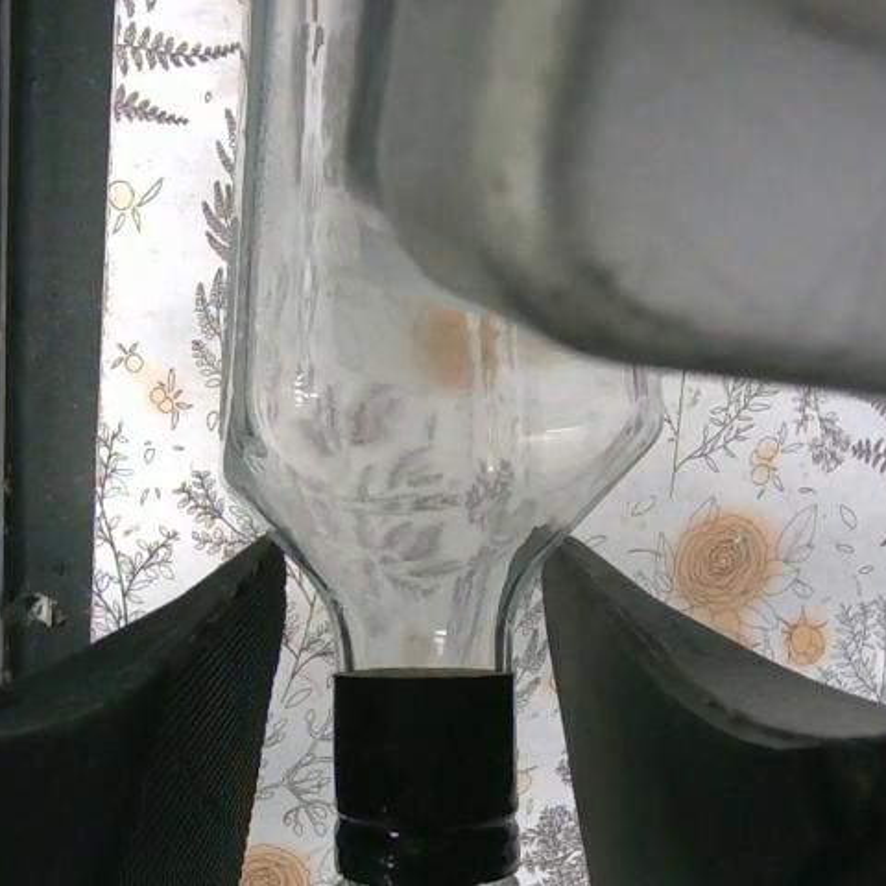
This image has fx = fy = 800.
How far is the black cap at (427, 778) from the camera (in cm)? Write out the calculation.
True span ≈ 2.4 cm
Edges: (336, 778), (514, 778)
Span in the image = 514 − 336 = 178 px
Depth = focal length × true span ÷ span in the image = 800 × 2.4 ÷ 178 = 10.8 cm
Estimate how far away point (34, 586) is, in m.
0.28
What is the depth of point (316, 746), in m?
0.30
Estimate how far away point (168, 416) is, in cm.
26.4
